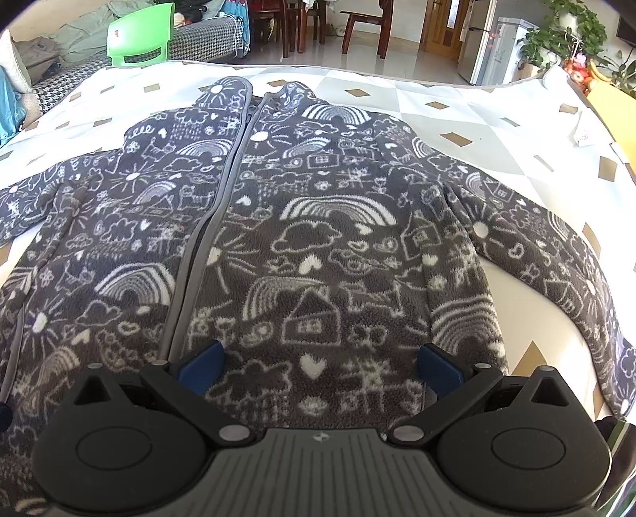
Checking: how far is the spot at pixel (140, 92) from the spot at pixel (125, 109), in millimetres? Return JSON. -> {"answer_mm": 94}
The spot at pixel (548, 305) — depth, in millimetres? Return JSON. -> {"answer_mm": 175}
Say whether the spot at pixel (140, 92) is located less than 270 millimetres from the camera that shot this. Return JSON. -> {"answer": false}
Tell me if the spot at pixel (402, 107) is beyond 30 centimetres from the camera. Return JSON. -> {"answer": true}
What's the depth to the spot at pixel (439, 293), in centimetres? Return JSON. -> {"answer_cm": 16.1}
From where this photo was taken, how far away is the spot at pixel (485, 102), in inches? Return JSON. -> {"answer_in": 21.3}
